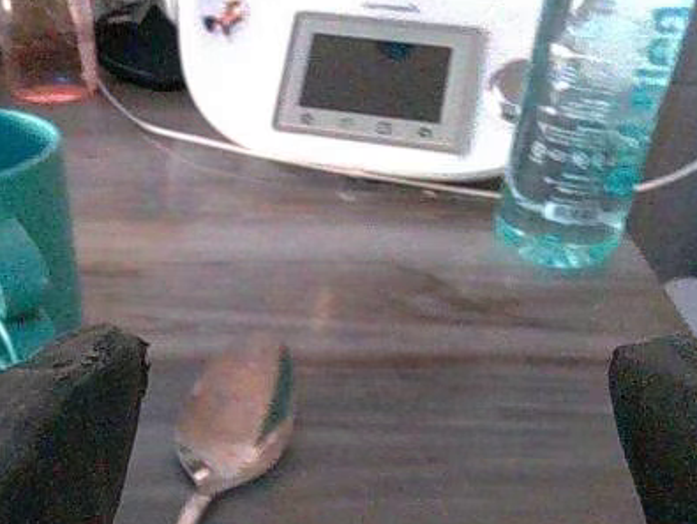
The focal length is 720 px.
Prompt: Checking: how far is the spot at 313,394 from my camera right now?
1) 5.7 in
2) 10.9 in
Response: 2

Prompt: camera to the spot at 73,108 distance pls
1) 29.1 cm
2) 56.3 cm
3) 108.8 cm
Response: 2

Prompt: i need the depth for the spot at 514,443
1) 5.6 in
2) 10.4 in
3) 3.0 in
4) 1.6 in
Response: 2

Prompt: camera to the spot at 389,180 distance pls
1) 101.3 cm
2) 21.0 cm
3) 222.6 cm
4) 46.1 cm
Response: 4

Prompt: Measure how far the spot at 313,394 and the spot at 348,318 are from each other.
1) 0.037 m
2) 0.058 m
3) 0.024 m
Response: 2

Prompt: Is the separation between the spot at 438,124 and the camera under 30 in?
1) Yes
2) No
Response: 1

